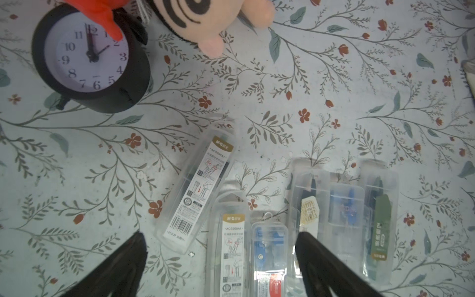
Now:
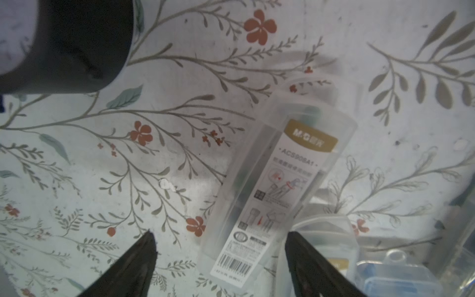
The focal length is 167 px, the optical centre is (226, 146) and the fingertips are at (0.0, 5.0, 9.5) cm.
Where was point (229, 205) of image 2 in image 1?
[182, 181]
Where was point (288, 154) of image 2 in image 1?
[213, 151]
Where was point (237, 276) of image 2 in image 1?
[182, 236]
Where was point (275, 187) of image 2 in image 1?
[208, 168]
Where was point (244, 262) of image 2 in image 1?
[188, 222]
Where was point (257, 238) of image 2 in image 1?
[197, 201]
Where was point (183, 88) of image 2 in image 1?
[165, 119]
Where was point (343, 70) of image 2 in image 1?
[237, 123]
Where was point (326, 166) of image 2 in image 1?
[230, 159]
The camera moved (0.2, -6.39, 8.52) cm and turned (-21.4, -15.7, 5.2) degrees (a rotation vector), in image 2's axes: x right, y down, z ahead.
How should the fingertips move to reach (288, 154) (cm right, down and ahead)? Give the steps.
Same point in image 1: (213, 151)
Lens distortion: small
With the camera's turn undone = (213, 151) rotated by (21.4, 15.7, -5.2) degrees = (258, 85)
Shift in y = 85 - 154 = -69 px
Pixels from centre = 85 - 146 = -61 px
Depth = (focal length · move down - pixels from centre · move ahead) / shift = (167 · (-6.39) - (-61) · 8.52) / (-69) = (-1067.13 - (-519.72)) / (-69) = -547.41 / (-69) = 7.9 cm
Right of the camera = (x - centre x) · depth / focal length = (288 - 226) · 7.9 / 167 = 2.9 cm
Down from the camera = (y - centre y) · depth / focal length = (154 - 146) · 7.9 / 167 = 0.4 cm
Offset = (right, down, depth) - fingertips = (2.9, 0.4, 7.9) - (0.0, 5.0, 9.5) = (2.9, -4.6, -1.6) cm
Is that point where the fingertips would close? no
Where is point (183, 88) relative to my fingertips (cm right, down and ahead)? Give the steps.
Same point in image 1: (165, 119)
Lens distortion: small
With the camera's turn undone = (165, 119) rotated by (21.4, 15.7, -5.2) degrees = (204, 56)
Shift in y = 56 - 88 = -32 px
Pixels from centre = 56 - 146 = -90 px
Depth = (focal length · move down - pixels from centre · move ahead) / shift = (167 · (-6.39) - (-90) · 8.52) / (-32) = (-1067.13 - (-766.8)) / (-32) = -300.33 / (-32) = 9.4 cm
Right of the camera ≈ -2.4 cm
Down from the camera ≈ -3.1 cm
Offset = (right, down, depth) - fingertips = (-2.4, -3.1, 9.4) - (0.0, 5.0, 9.5) = (-2.4, -8.1, -0.1) cm
Is that point where the fingertips would close? no
